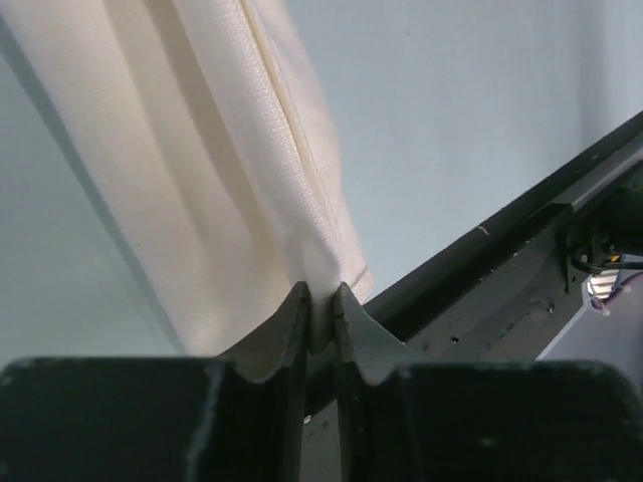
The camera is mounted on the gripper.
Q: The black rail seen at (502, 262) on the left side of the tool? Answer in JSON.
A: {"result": false}
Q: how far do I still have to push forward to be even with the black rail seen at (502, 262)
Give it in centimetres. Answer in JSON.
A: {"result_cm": 10.8}
